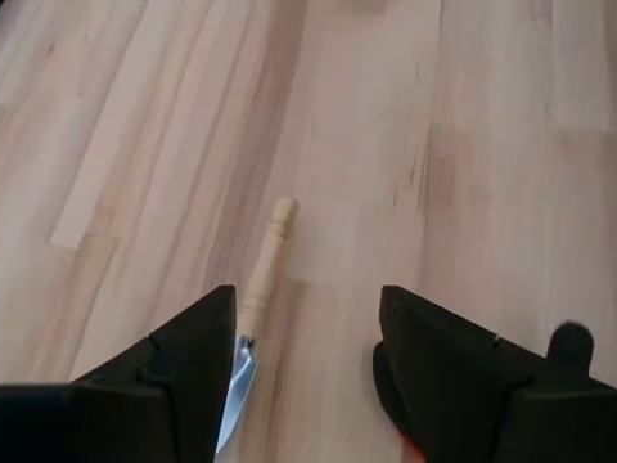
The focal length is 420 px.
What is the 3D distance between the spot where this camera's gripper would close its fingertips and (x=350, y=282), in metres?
0.171

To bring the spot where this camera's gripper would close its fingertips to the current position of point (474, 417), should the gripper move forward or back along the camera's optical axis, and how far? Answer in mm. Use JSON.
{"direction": "back", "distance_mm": 43}

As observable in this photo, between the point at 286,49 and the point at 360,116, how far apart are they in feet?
0.291

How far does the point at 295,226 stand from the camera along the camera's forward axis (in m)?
0.289

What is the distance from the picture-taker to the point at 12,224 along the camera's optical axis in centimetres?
28.0

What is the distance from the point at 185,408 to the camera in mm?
66

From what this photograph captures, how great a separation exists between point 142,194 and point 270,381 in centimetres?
15.9

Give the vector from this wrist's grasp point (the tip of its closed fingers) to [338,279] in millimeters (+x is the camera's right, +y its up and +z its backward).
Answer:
(19, -12, -169)

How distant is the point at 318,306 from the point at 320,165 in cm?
10.5

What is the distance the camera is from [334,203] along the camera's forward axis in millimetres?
298

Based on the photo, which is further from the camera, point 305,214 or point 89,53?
point 89,53

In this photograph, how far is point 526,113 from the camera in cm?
33.5

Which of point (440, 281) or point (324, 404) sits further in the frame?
point (440, 281)

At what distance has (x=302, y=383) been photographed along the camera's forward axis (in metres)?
0.253

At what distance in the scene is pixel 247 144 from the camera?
0.313 metres

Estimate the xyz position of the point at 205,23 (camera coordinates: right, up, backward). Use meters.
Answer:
(-0.090, 0.180, -0.355)

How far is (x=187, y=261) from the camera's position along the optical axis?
277 millimetres

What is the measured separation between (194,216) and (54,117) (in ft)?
0.484

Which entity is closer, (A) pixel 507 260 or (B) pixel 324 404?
(B) pixel 324 404

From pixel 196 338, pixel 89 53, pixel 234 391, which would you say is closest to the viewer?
pixel 196 338

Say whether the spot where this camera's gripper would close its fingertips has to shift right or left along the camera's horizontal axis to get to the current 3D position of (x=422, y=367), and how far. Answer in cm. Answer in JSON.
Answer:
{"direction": "right", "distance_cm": 2.2}

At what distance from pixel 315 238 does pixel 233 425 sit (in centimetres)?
12.8

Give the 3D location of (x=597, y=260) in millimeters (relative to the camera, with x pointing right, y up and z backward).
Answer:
(192, -19, -293)

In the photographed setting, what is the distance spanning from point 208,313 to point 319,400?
187 mm

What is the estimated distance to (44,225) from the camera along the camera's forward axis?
281 mm

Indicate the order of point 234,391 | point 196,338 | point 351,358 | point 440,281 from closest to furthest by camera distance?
point 196,338
point 234,391
point 351,358
point 440,281

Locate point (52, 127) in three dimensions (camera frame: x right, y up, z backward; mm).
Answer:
(-202, 82, -310)
